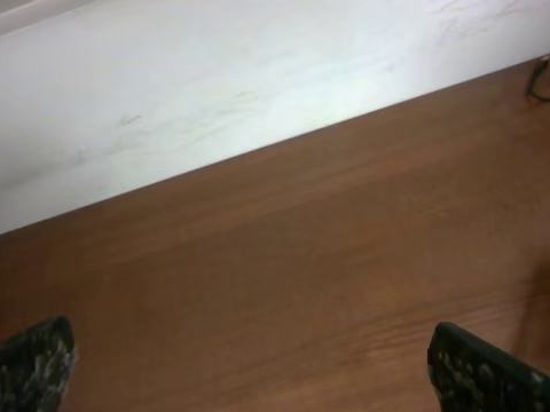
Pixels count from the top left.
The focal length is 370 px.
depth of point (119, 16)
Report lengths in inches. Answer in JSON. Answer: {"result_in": 18.1}
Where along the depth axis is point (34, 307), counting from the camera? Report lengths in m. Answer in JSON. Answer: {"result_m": 0.654}
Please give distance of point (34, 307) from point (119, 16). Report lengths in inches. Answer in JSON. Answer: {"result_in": 20.7}
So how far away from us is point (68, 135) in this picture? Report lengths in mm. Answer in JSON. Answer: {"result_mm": 589}
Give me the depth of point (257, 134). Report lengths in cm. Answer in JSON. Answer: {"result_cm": 71.5}
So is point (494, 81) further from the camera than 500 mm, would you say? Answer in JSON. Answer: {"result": true}
